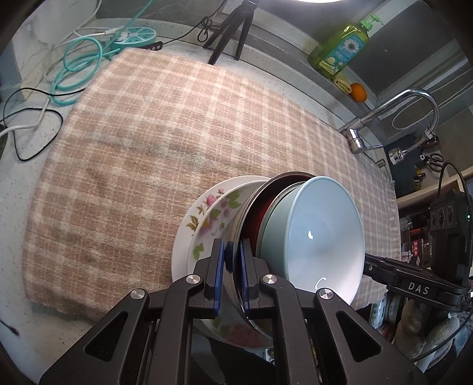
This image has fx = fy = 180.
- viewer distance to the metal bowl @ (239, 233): 11 centimetres
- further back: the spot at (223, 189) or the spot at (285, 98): the spot at (285, 98)
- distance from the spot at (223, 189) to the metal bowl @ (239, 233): 10 centimetres
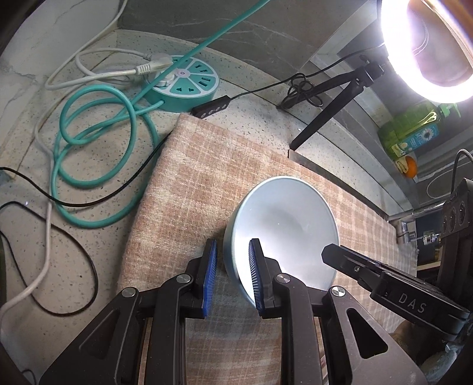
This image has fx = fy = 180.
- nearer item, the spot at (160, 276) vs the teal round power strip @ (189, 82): the spot at (160, 276)
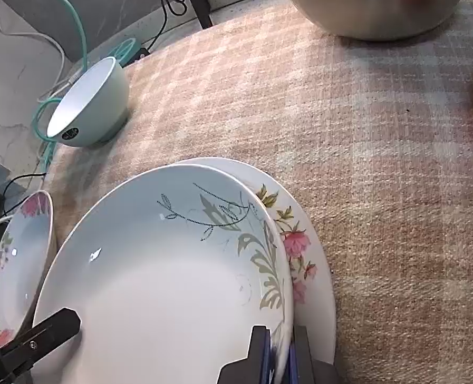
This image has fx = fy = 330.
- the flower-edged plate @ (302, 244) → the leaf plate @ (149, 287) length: 10 centimetres
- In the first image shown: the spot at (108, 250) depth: 15 centimetres
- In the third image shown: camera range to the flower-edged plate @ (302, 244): 14 centimetres
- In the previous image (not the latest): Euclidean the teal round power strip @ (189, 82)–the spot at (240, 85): 12 centimetres
